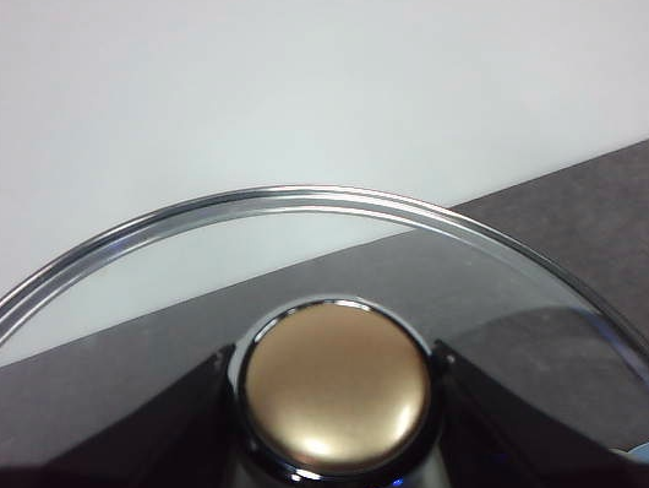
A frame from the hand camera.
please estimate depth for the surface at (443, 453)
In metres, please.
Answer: 0.110m
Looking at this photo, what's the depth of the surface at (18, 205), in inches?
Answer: 26.7in
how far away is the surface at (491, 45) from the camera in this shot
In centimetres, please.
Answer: 81.2cm
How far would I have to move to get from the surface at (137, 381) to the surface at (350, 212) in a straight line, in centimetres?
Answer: 54.9cm
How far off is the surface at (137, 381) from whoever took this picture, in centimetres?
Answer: 69.9cm
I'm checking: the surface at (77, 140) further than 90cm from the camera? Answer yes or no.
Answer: no
